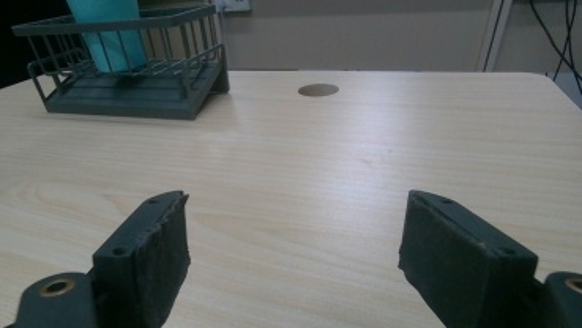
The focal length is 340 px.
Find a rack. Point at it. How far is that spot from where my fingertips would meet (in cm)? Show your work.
Where the fingertips would meet: at (289, 209), depth ≈ 11.2 cm
Rack: at (139, 67), depth ≈ 42.8 cm
Forward = object depth − fingertip depth = 42.8 − 11.2 = 31.6 cm
Right of the fingertips ≈ -16.3 cm
Down from the fingertips ≈ -15.9 cm
Straight-line distance = √(forward² + right² + down²) = √(31.6² + (-16.3)² + (-15.9)²) = 38.9 cm
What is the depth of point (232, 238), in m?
0.210
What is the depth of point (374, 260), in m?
0.184
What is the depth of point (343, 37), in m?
1.554
